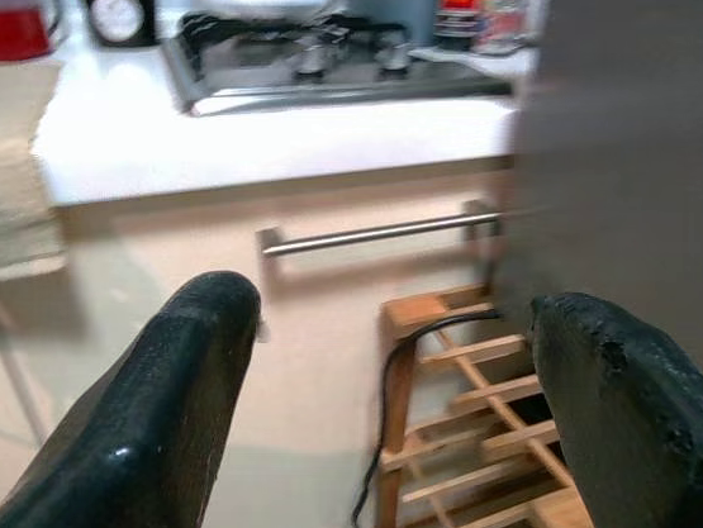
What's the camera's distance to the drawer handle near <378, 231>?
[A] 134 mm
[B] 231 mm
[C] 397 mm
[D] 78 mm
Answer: C
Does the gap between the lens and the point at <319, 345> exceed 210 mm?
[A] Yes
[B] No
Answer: A
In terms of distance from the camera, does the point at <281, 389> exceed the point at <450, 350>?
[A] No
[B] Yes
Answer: B
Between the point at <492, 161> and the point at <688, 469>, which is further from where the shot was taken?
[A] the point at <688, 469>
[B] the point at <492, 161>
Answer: B
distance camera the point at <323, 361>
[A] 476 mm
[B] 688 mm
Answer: A
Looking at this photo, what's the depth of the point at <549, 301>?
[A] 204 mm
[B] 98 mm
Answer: B
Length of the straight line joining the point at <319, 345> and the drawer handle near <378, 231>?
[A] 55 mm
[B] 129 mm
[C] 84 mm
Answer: B
